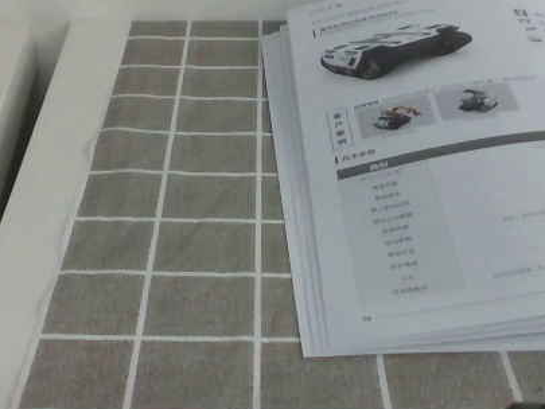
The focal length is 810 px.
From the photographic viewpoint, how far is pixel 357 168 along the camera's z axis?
421 millimetres

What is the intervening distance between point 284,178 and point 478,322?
0.13m

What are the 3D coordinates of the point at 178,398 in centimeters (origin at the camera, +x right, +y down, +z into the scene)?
(-3.6, 7.4, 30.5)

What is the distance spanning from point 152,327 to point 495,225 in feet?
0.53

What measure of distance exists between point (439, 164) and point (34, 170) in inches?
8.18

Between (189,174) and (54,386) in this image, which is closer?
(54,386)

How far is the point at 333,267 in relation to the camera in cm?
36.9

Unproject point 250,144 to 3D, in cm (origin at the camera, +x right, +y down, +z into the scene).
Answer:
(-1.2, -3.3, 44.9)

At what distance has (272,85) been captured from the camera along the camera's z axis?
50.2 cm

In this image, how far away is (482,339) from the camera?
0.34 m

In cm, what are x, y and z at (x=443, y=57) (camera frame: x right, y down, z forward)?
(9.7, -8.4, 47.6)

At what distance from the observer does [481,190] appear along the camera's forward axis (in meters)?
0.39

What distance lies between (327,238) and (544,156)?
0.11 m

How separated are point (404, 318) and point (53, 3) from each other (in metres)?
0.35

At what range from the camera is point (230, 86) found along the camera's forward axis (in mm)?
500

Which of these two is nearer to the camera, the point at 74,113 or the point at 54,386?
the point at 54,386

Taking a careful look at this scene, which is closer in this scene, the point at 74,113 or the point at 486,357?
the point at 486,357

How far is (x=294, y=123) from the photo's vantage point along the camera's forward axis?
468 mm

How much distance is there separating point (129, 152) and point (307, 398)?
190mm

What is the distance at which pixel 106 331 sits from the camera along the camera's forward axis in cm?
33.2

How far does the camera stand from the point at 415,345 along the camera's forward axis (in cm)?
33.2
